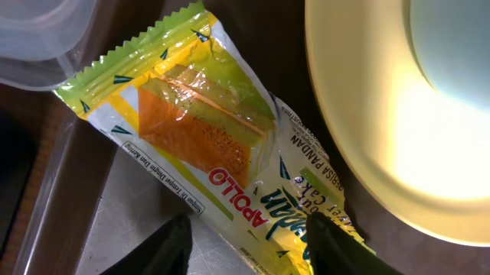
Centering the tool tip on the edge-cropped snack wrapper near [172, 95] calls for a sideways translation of 2.5 cm left.
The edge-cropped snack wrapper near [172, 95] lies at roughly 8.8 cm from the camera.
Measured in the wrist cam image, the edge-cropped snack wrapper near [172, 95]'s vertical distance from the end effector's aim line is 4.7 cm up.
